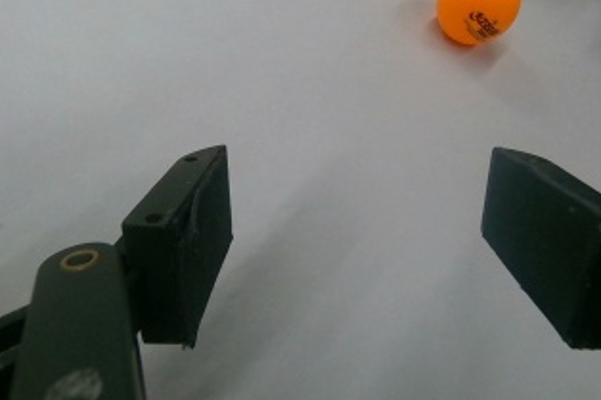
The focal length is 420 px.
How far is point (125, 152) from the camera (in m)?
0.150
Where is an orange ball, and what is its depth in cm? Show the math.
Location: (479, 2)
Opposite edges: (437, 3), (521, 3)
Apparent span = 521 − 437 = 84 px
Actual span ≈ 3.9 cm
Distance from the camera = focal length × actual span / apparent span = 420 × 3.9 / 84 = 19.5 cm
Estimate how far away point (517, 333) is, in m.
0.147
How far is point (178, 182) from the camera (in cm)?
8.1
